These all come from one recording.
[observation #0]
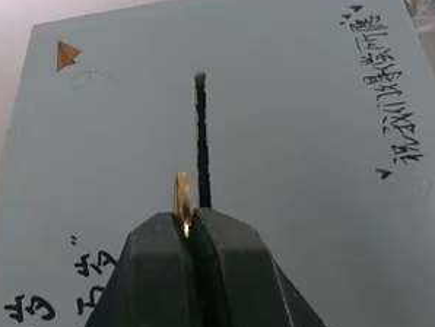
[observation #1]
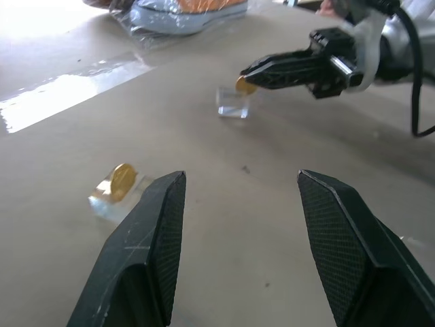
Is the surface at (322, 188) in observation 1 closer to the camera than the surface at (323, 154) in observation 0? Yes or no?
yes
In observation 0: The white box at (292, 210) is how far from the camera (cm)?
13 cm
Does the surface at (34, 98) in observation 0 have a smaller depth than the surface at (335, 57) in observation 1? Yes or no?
yes
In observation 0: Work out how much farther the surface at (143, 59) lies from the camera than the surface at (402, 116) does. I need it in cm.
2 cm
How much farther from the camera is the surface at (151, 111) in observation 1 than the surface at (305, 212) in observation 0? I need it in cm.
14 cm
